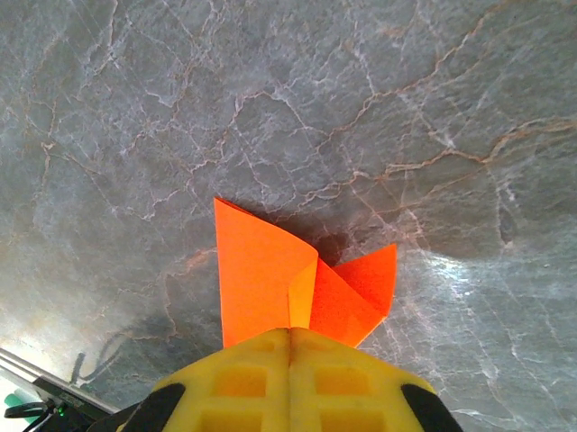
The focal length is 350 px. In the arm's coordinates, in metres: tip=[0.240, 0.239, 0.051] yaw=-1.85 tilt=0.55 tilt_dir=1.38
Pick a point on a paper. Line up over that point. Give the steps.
Paper: at (277, 283)
Spot straight below the gripper: (344, 277)
Offset right in the image ~ -0.026 m
Offset up in the image ~ -0.013 m
Image right, in the arm's axes = (cos(yaw), sin(yaw)) = (cos(-1.85), sin(-1.85)) = (-0.276, -0.961)
Image up, in the arm's axes = (-sin(yaw), cos(yaw)) = (0.961, -0.276)
Move = offset right * image right + offset up * image up = -0.026 * (-0.276, -0.961) + (-0.013) * (0.961, -0.276) = (-0.005, 0.029) m
Target = tip + move = (0.240, 0.239) + (-0.005, 0.029) = (0.235, 0.268) m
Distance to move = sqrt((-0.005)**2 + 0.029**2) = 0.029 m
Lined up to begin with (within 0.02 m)? 0.029 >= 0.02, so no
